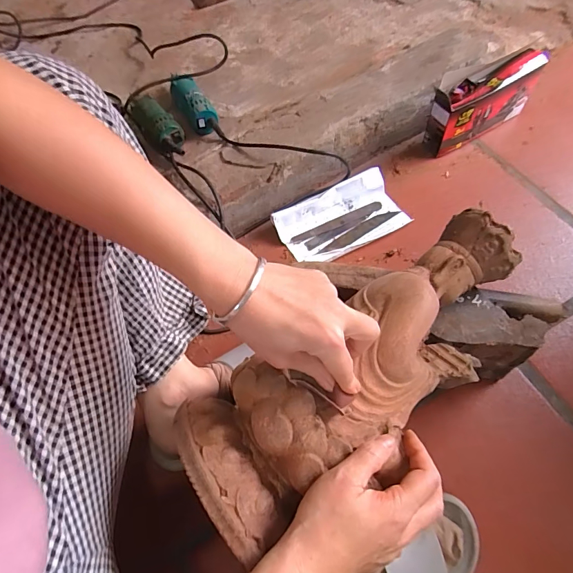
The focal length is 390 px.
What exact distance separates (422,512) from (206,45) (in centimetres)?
102.4

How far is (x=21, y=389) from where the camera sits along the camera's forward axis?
0.989ft

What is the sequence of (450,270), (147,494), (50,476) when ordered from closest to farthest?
(50,476)
(450,270)
(147,494)

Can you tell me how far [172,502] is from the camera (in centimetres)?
50.9

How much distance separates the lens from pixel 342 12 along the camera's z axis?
1.029 m

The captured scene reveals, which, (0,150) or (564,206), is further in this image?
(564,206)

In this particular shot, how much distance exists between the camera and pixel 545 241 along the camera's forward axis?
0.655 metres

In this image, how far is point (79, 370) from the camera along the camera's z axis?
32.9cm

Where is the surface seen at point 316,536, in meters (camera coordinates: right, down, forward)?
(0.021, 0.172, 0.265)

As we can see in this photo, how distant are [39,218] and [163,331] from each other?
0.578 feet

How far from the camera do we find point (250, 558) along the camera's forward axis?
280mm

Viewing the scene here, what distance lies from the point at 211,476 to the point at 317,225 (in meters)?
0.490

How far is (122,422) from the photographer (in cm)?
37.5

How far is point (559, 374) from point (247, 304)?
1.669 ft

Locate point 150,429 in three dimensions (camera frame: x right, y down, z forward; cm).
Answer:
(-16.8, 17.5, 47.5)

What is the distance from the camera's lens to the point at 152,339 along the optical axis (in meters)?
0.425

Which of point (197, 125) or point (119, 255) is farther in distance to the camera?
point (197, 125)

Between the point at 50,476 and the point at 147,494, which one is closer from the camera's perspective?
the point at 50,476

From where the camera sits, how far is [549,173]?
0.736 meters

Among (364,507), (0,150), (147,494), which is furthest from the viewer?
(147,494)

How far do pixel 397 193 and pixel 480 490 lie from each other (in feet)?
1.631

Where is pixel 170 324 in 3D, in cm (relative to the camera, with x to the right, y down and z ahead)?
(-13.3, 4.3, 44.2)

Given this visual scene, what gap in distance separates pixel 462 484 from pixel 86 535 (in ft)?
1.379
